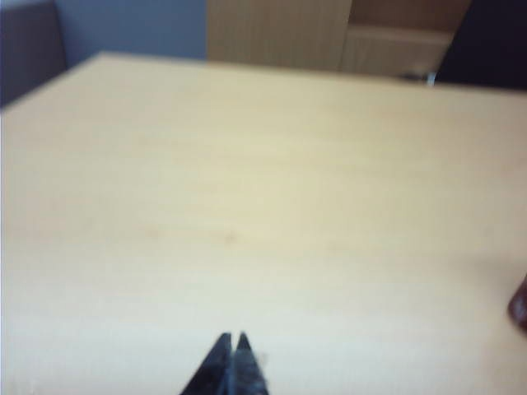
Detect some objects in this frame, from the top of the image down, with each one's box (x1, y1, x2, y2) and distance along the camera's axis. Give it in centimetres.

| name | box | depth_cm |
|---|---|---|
| black chair | [436, 0, 527, 90] | 129.9 |
| dark gray chair | [0, 0, 67, 107] | 171.2 |
| wooden cabinet | [208, 0, 470, 76] | 143.3 |

